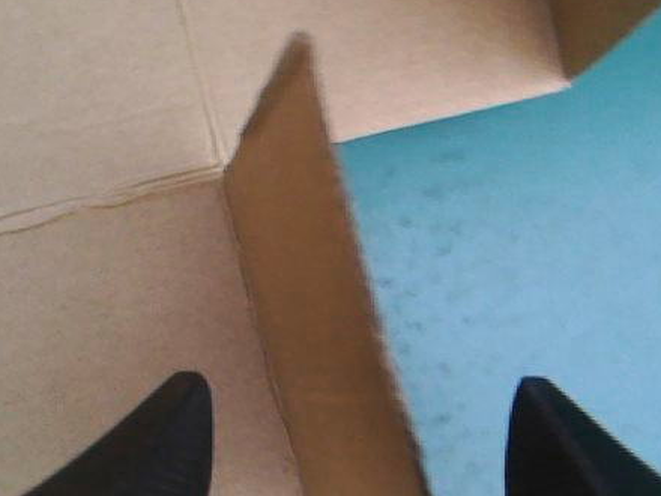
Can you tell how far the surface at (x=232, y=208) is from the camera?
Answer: Around 18.8cm
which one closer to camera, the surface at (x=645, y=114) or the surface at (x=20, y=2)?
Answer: The surface at (x=20, y=2)
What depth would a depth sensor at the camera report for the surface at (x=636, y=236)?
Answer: Around 21.6cm
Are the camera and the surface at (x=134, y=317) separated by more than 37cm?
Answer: No
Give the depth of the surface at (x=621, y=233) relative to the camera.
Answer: Around 21.6cm
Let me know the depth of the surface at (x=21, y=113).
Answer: Around 18.2cm
